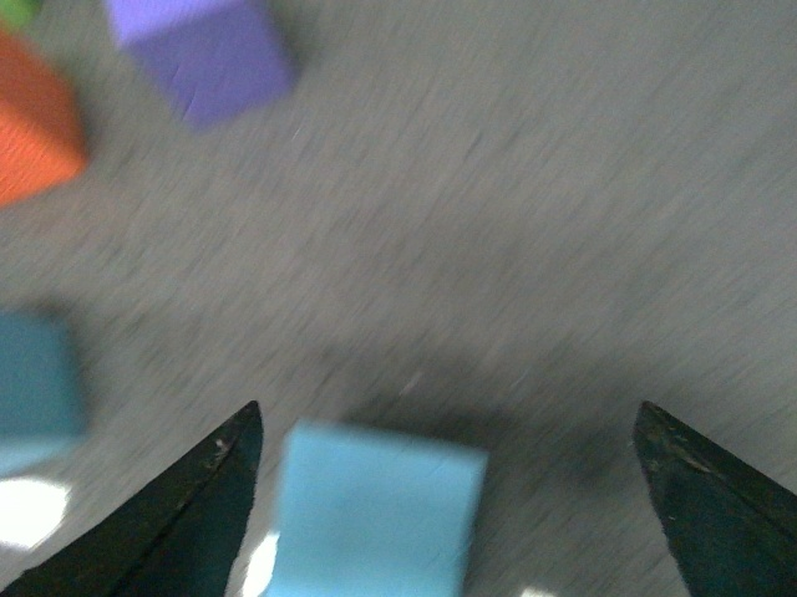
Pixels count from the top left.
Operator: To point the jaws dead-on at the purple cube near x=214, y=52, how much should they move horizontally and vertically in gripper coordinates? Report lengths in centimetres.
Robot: The in-plane displacement from the gripper axis to the purple cube near x=214, y=52 amounts to 9.4 centimetres to the left and 5.7 centimetres up.
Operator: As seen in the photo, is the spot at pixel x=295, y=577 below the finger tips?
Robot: Yes.
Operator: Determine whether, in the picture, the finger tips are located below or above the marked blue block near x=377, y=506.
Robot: The finger tips appear above the marked blue block near x=377, y=506 in the picture.
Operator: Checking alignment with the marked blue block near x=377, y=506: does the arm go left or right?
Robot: Easy: left.
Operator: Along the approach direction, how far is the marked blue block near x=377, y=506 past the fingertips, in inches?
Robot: The marked blue block near x=377, y=506 is 0.7 inches ahead.
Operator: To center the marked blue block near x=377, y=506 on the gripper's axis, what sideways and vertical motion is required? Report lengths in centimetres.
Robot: Move 1.4 centimetres to the left and 5.2 centimetres down.
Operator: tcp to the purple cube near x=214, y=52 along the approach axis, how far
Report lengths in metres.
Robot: 0.179 metres from the fingertips.
